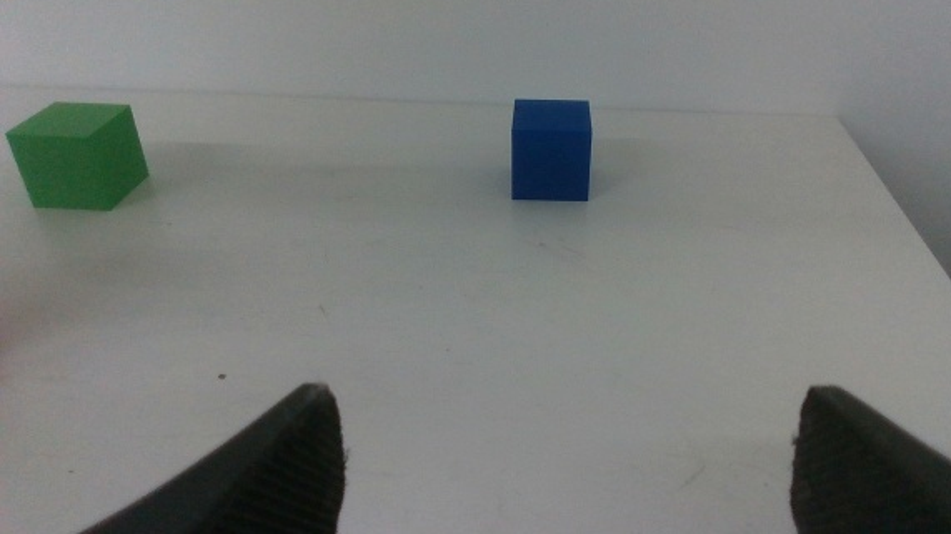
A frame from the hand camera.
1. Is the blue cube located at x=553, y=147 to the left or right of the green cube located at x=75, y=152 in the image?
right
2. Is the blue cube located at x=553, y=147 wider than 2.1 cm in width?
Yes
